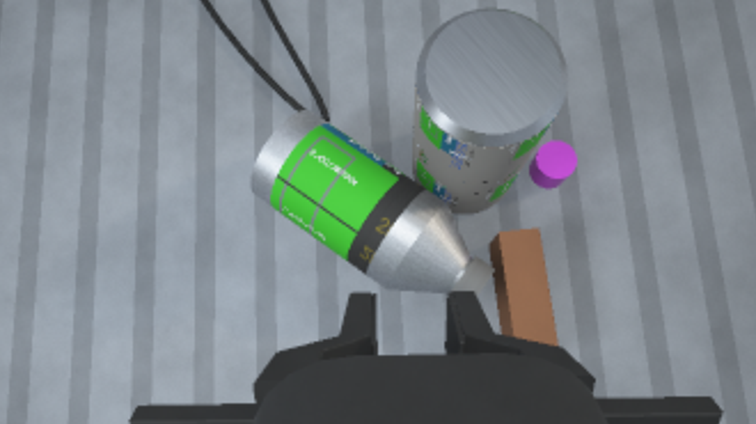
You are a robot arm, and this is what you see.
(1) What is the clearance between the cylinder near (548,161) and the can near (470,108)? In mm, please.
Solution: 10 millimetres.
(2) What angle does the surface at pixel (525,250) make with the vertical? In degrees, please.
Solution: 90 deg.
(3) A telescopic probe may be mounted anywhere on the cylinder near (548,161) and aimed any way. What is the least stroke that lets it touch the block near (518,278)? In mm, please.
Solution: 37 millimetres.
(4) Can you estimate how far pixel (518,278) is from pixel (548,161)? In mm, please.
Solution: 80 millimetres.
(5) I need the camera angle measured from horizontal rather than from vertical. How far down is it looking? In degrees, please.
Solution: 75 deg.
